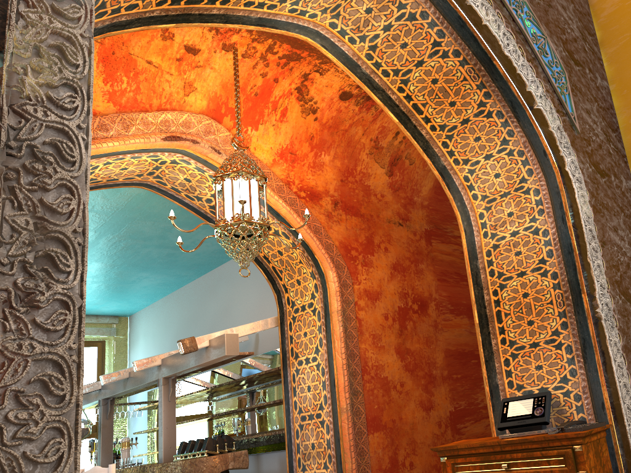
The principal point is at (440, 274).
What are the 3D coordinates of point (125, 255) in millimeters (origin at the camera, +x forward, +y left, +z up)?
(8262, 4990, 296)

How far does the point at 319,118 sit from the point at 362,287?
219 cm

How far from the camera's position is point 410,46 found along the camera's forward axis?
13.9ft

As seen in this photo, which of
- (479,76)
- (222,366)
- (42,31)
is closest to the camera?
(42,31)

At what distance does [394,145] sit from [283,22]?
355cm

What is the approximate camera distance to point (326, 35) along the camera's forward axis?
4206 millimetres

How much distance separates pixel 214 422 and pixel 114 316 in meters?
4.62

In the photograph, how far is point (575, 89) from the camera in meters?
5.54

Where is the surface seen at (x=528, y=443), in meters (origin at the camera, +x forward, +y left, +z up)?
(4.03, -0.69, -1.30)

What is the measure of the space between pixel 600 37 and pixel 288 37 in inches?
154

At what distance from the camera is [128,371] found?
7.81 m

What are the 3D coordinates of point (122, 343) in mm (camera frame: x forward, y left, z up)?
(11660, 7063, -1539)

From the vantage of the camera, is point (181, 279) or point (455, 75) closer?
point (455, 75)

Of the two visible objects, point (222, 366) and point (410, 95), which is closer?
point (410, 95)

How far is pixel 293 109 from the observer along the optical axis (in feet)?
20.2

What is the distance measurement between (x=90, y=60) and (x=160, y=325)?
34.2ft

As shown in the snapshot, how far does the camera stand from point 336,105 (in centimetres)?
646

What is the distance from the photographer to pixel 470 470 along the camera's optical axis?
4349mm

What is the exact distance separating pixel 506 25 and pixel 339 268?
3.46 m

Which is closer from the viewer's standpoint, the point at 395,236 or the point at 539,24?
the point at 539,24

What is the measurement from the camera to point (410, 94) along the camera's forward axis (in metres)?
4.61

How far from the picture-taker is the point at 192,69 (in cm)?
526

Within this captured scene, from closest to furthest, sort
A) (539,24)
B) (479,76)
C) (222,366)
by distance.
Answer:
(479,76), (539,24), (222,366)
